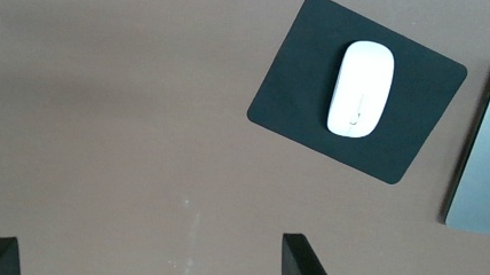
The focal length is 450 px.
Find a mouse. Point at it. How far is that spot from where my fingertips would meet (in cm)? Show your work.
Where the fingertips would meet: pixel (153, 243), depth ≈ 16.4 cm
Mouse: pixel (362, 91), depth ≈ 48.2 cm
Forward = object depth - fingertip depth = 48.2 - 16.4 = 31.8 cm
Right of the fingertips ≈ 20.8 cm
Down from the fingertips ≈ -4.6 cm
Total distance = sqrt(forward^2 + right^2 + down^2) = sqrt(31.8^2 + 20.8^2 + (-4.6)^2) = 38.3 cm
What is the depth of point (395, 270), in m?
0.56
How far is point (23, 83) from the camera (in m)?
0.52
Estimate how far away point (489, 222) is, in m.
0.53
